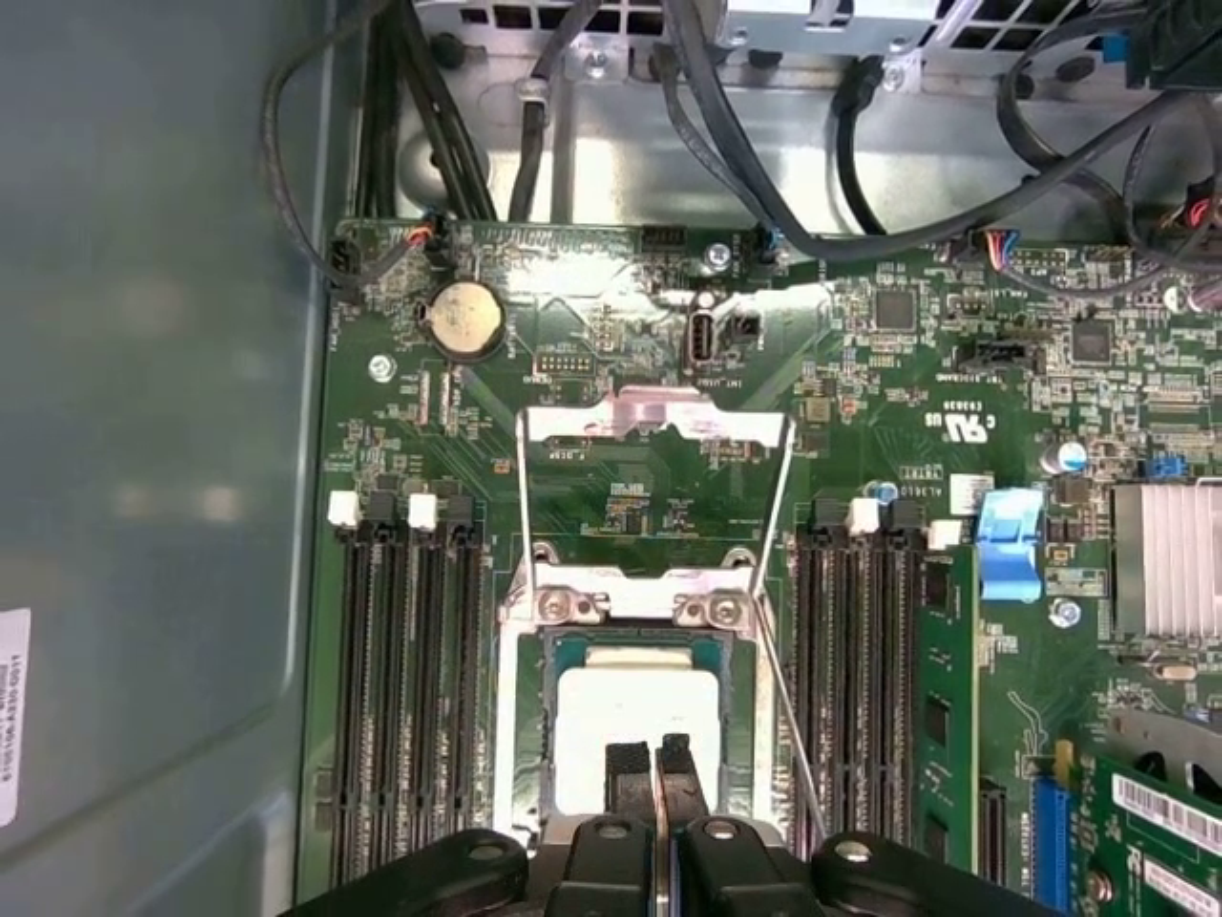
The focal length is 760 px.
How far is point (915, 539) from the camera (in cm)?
20.5
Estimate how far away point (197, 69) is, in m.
0.147
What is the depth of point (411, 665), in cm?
20.6
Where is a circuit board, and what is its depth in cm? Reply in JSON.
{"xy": [850, 405], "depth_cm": 21.5}
